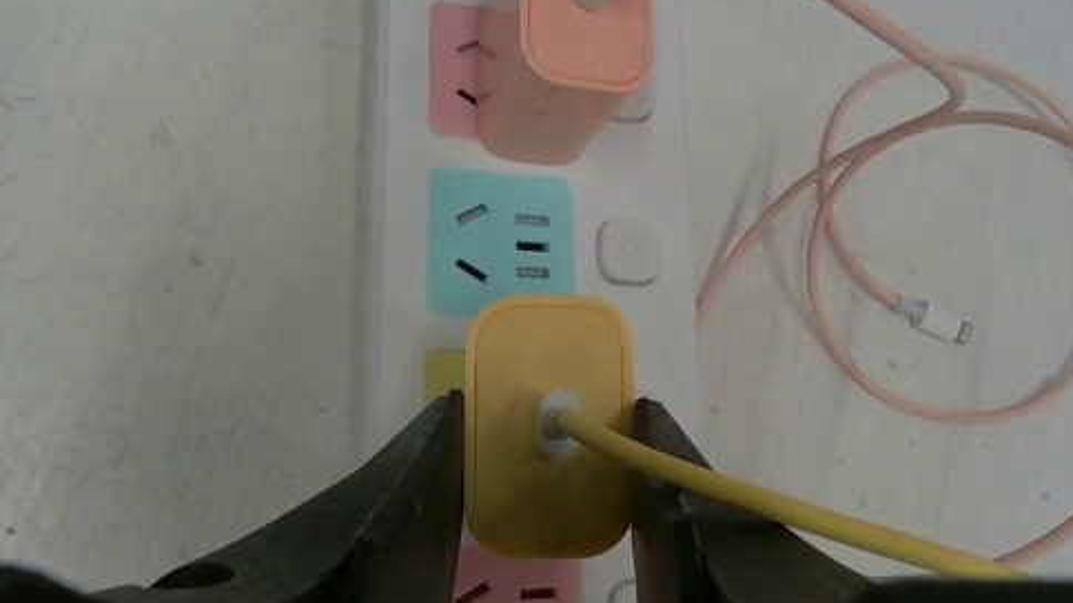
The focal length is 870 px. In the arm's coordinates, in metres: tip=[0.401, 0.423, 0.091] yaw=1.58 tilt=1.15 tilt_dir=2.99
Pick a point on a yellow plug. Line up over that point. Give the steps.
Yellow plug: pixel (524, 373)
Going straight down, the gripper lands at: (549, 420)
Gap right in the picture ≈ -0.007 m
Gap up in the picture ≈ 0.007 m
Picture right, in the arm's axes = (cos(yaw), sin(yaw)) = (cos(1.58), sin(1.58)) = (-0.009, 1.000)
Picture up, in the arm's axes = (-sin(yaw), cos(yaw)) = (-1.000, -0.009)
Move = gap right * picture right + gap up * picture up = -0.007 * (-0.009, 1.000) + 0.007 * (-1.000, -0.009) = (-0.007, -0.007) m
New position = tip + move = (0.401, 0.423) + (-0.007, -0.007) = (0.394, 0.416) m
Length of the move = sqrt((-0.007)^2 + (-0.007)^2) = 0.010 m
Lined up already (within 0.02 m)? 0.010 < 0.02, so yes
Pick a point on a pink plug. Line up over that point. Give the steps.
Pink plug: pixel (581, 32)
Going straight down, the gripper lands at: (549, 420)
Gap right in the picture ≈ 0.004 m
Gap up in the picture ≈ 0.075 m
Picture right, in the arm's axes = (cos(yaw), sin(yaw)) = (cos(1.58), sin(1.58)) = (-0.009, 1.000)
Picture up, in the arm's axes = (-sin(yaw), cos(yaw)) = (-1.000, -0.009)
Move = gap right * picture right + gap up * picture up = 0.004 * (-0.009, 1.000) + 0.075 * (-1.000, -0.009) = (-0.075, 0.003) m
New position = tip + move = (0.401, 0.423) + (-0.075, 0.003) = (0.326, 0.426) m
Length of the move = sqrt((-0.075)^2 + 0.003^2) = 0.075 m
Lined up already (within 0.02 m)? 0.075 >= 0.02, so no
